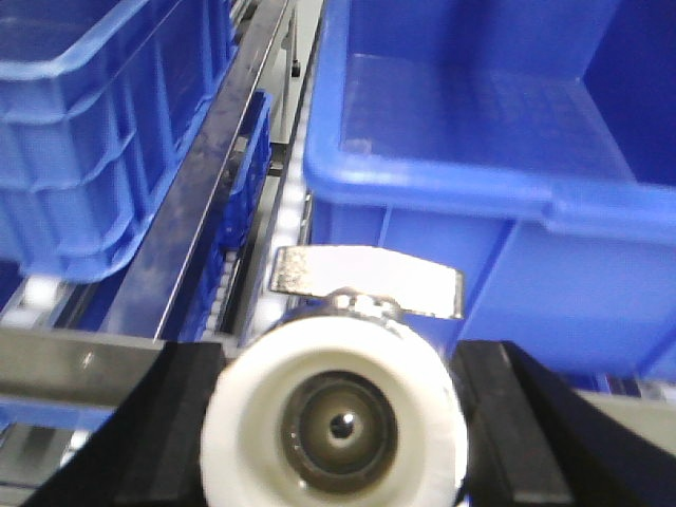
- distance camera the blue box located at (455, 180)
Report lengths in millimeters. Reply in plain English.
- About 240 mm from the camera.
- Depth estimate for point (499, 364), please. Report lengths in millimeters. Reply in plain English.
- It's roughly 97 mm from the lens.
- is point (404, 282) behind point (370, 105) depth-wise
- nope
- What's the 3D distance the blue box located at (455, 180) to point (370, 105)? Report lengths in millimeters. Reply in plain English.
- Straight line: 354 mm.
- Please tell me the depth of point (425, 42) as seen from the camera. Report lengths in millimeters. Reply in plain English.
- I'd say 628 mm.
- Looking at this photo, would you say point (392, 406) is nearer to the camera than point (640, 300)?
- yep
